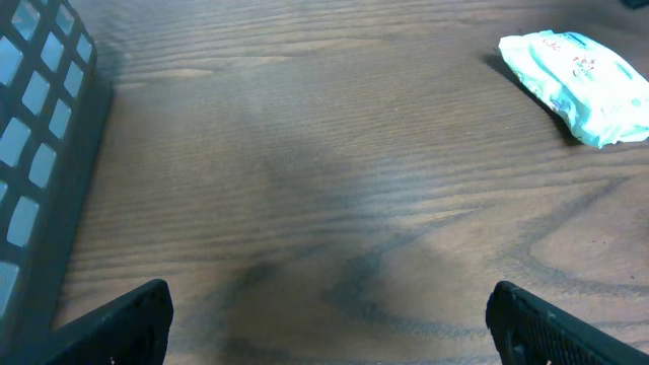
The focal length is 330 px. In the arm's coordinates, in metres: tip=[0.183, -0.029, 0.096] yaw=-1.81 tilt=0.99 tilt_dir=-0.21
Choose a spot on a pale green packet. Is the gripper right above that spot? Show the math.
Pale green packet: pixel (578, 76)
Where the gripper would land: (333, 337)
Error right in the image ≈ 0.179 m
Error up in the image ≈ 0.167 m
Image right, in the arm's axes = (cos(yaw), sin(yaw)) = (cos(-1.81), sin(-1.81)) = (-0.237, -0.972)
Image up, in the arm's axes = (-sin(yaw), cos(yaw)) = (0.972, -0.237)
Move = error right × image right + error up × image up = 0.179 × (-0.237, -0.972) + 0.167 × (0.972, -0.237) = (0.120, -0.214) m
Goal = tip + move = (0.183, -0.029) + (0.120, -0.214) = (0.303, -0.243) m
Length of the move = √(0.120² + (-0.214)²) = 0.245 m
Lined up (within 0.02 m)? 0.245 ≥ 0.02, so no
